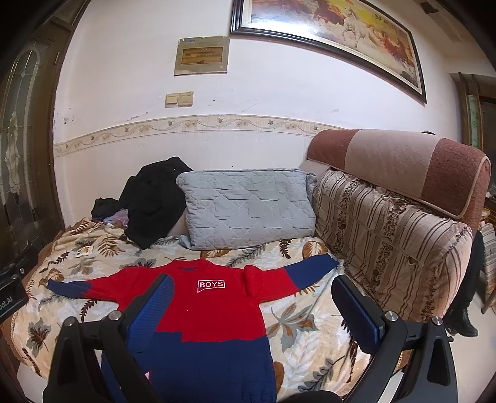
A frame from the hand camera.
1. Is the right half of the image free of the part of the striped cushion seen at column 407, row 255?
No
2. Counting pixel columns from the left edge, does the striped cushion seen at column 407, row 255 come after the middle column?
Yes
